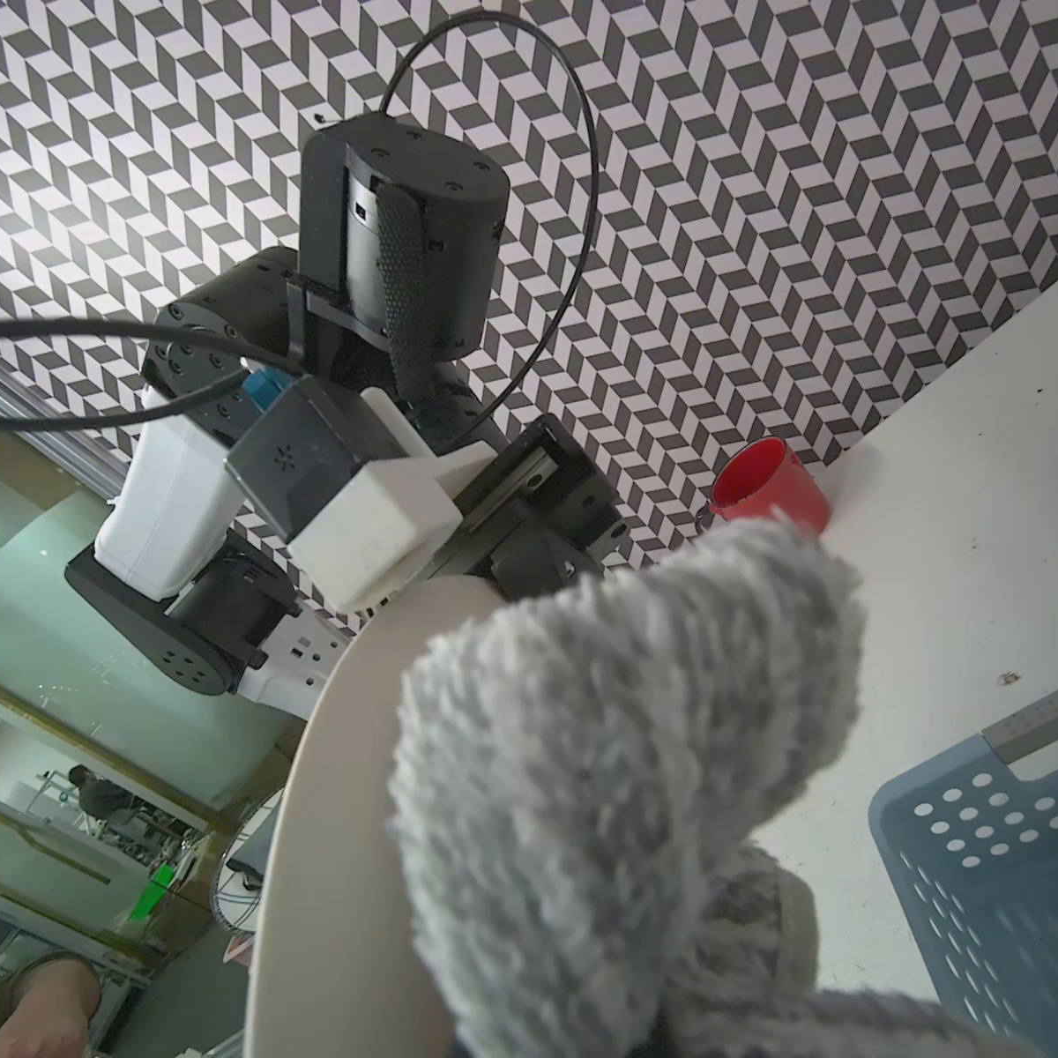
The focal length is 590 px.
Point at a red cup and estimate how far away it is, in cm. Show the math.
Position in the image: (769, 486)
Edge pixels: (721, 474), (820, 489)
Apparent size = √((820 − 721)² + (489 − 474)²) = 100 px
Real size ≈ 10.4 cm
Distance from the camera = focal length × real size / apparent size = 590 × 10.4 / 100 = 61.4 cm
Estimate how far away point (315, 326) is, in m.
0.230
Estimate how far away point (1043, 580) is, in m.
0.374
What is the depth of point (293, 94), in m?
0.523
